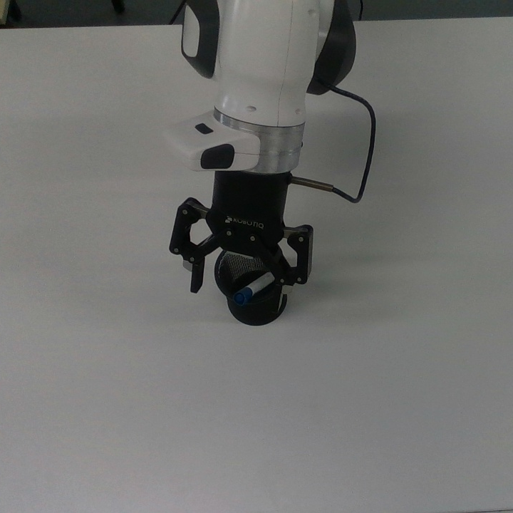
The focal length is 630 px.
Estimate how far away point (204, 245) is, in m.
0.668
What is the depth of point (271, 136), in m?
0.585
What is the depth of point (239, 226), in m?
0.659
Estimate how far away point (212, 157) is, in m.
0.570
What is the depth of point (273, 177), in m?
0.623
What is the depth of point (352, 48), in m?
0.679
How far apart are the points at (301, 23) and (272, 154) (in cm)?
12.0
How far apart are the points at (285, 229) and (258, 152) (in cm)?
10.3
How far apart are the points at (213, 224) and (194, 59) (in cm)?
16.4
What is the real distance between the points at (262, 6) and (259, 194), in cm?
17.2
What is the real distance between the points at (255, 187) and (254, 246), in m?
0.073
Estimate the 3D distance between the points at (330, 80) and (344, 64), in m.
0.023
